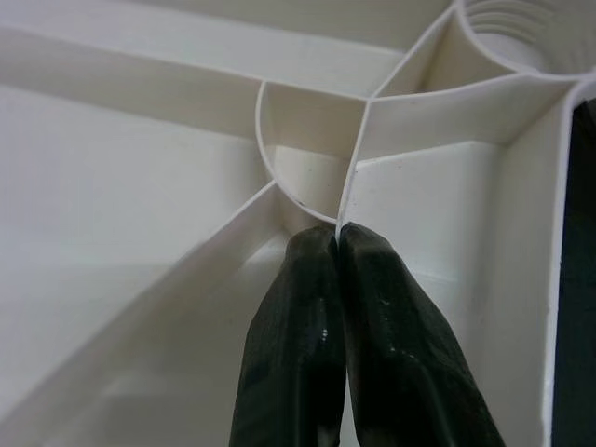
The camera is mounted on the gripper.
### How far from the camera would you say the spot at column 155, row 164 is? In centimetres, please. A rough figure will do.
About 13cm

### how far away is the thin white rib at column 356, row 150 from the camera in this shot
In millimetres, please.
About 119mm

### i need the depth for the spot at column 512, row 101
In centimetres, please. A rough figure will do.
About 11cm

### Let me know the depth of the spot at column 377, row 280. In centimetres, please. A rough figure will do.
About 7cm

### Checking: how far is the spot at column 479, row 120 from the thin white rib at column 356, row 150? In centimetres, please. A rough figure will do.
About 4cm

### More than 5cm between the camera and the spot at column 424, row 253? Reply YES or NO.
YES

